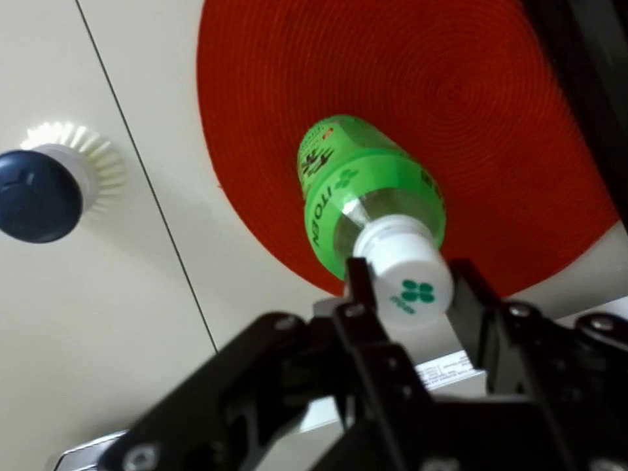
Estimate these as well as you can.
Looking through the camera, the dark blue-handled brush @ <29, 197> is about 11.2 in away.
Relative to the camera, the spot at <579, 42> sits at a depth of 11.6 in.
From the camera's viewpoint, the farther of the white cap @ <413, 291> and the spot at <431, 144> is the spot at <431, 144>.
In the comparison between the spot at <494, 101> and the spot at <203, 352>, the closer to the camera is the spot at <494, 101>.
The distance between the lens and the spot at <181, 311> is 15.9 in.
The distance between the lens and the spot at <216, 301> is 15.9 in.
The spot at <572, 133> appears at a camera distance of 14.5 in.
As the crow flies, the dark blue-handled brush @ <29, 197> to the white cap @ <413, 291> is 9.3 in.
